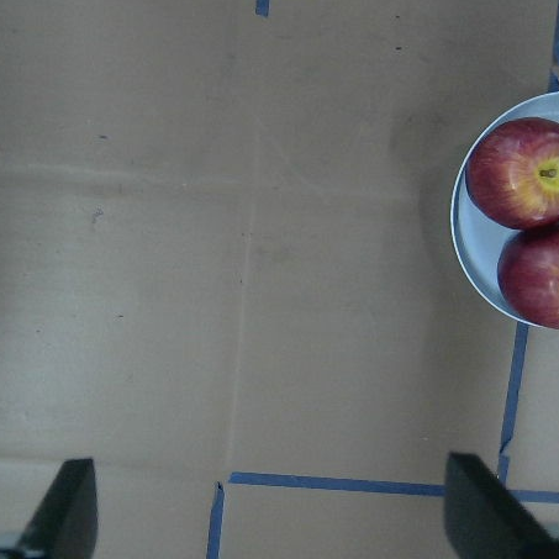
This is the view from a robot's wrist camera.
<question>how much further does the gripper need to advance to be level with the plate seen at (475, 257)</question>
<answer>Still 30.4 cm.</answer>
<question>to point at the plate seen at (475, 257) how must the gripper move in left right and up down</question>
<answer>Correction is 18.7 cm to the right and 2.9 cm up.</answer>
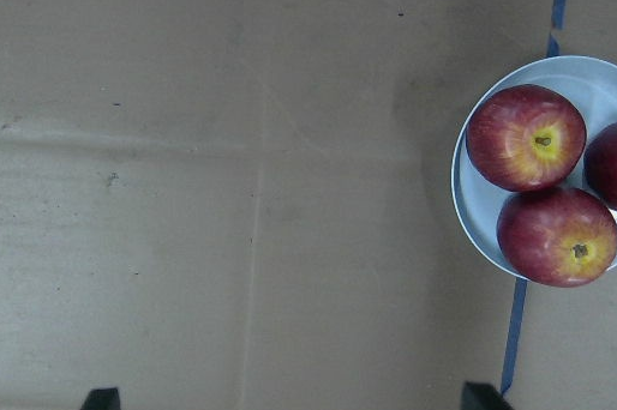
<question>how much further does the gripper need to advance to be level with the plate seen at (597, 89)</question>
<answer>Still 31.0 cm.</answer>
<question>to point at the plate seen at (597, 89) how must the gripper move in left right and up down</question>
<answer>Correction is 27.4 cm to the right and 11.3 cm up.</answer>
